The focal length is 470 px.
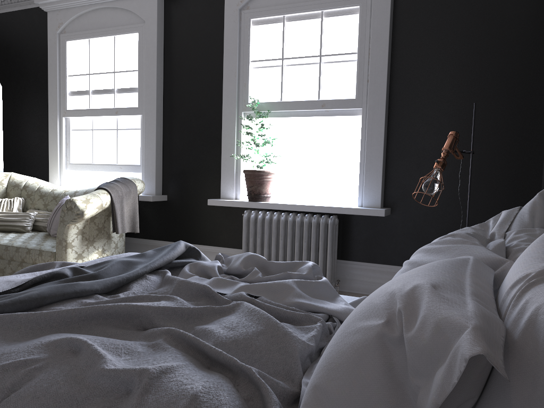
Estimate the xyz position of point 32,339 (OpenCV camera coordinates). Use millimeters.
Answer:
(-783, 410, 1537)

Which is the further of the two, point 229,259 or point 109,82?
point 109,82

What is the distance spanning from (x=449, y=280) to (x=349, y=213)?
11.7 ft

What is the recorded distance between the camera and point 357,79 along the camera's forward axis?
4.72 meters

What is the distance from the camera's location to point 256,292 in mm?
1938

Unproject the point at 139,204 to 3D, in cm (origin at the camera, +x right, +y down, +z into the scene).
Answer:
(-171, -11, 611)

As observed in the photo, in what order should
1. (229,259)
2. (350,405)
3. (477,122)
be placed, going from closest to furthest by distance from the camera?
(350,405) → (229,259) → (477,122)

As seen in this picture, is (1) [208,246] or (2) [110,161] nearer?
(1) [208,246]

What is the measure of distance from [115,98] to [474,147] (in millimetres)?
4329

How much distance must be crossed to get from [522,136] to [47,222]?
4.99m

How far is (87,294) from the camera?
6.33 feet

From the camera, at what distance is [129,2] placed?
5.79 m

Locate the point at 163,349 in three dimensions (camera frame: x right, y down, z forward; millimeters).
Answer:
(-329, 413, 1426)

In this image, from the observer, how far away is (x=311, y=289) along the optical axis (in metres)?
2.01

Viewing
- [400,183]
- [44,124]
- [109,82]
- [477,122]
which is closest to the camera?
[477,122]

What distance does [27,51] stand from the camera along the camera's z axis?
6780 millimetres

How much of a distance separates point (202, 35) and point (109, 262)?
13.0 feet

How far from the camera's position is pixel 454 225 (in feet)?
14.9

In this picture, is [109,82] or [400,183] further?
[109,82]

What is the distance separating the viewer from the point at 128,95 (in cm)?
597

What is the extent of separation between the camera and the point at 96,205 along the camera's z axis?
4395mm

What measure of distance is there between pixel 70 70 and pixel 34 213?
2.09m

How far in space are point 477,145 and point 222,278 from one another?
128 inches
